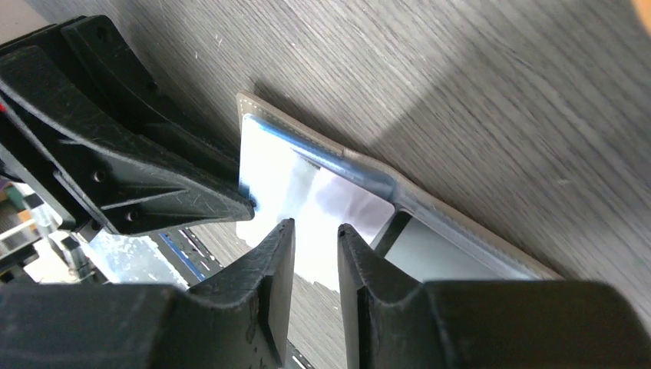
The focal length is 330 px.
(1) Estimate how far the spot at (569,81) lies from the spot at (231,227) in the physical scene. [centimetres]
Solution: Roughly 22.1 cm in a straight line.
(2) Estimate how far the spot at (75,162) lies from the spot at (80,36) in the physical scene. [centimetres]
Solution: Roughly 5.9 cm in a straight line.
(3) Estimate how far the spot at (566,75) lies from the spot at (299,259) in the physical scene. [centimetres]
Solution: Roughly 15.2 cm in a straight line.
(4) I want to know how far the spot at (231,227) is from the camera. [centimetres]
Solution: Its depth is about 25.3 cm.
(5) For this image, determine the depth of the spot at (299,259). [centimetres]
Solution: Close to 19.6 cm.
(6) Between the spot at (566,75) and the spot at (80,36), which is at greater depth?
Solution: My answer is the spot at (80,36).
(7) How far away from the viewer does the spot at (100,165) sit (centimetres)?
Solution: 16.8 cm, roughly.
